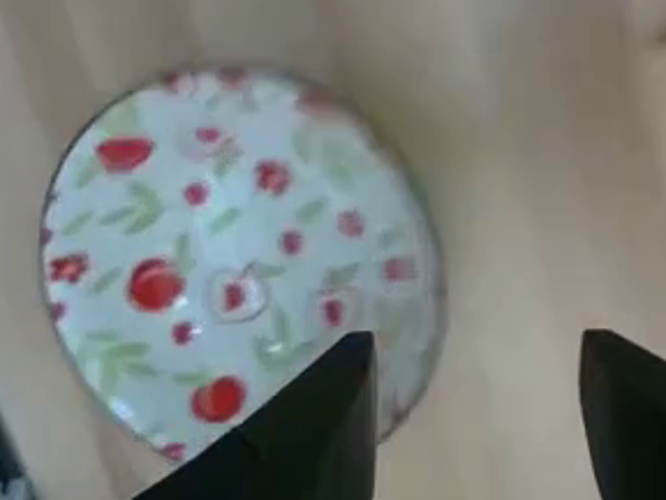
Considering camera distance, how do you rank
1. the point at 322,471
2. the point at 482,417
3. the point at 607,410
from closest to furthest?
the point at 322,471 < the point at 607,410 < the point at 482,417

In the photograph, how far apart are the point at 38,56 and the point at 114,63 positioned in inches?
1.17

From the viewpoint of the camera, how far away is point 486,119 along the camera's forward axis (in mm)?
233

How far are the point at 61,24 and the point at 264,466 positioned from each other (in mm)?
240

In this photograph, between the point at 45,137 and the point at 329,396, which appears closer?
the point at 329,396

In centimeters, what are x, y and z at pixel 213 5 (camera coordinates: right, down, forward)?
(-3.8, -8.0, 25.0)

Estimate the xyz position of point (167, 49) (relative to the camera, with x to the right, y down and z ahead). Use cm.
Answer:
(-5.4, -6.7, 26.0)

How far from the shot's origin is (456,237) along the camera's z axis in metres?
0.247

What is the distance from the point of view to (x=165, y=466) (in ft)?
1.024

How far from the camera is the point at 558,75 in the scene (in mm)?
223

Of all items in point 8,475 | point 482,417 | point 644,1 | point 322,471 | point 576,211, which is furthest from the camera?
point 8,475

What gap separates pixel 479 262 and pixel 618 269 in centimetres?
4.5

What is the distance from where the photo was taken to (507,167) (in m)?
0.235

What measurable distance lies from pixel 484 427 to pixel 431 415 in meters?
0.019

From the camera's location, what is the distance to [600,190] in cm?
22.8

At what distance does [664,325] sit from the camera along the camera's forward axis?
233mm

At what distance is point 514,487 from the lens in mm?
266

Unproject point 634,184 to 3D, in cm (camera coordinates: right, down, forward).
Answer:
(9.4, -2.1, 22.4)

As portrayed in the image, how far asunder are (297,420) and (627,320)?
189 mm

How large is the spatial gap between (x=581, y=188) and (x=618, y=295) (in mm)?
37

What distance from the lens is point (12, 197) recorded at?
0.296 meters

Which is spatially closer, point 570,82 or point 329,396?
point 329,396

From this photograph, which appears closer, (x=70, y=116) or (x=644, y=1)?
(x=644, y=1)
